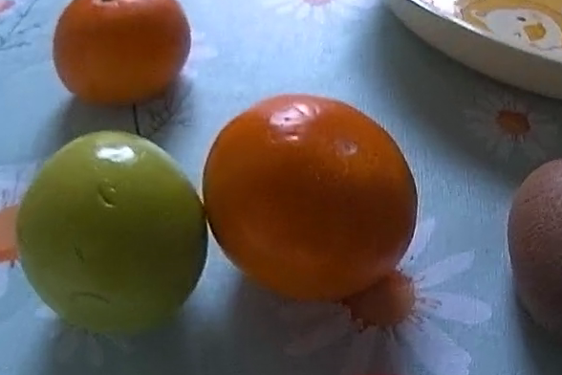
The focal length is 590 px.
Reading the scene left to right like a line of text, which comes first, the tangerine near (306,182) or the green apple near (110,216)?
the green apple

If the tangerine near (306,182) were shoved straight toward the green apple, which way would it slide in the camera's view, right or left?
left

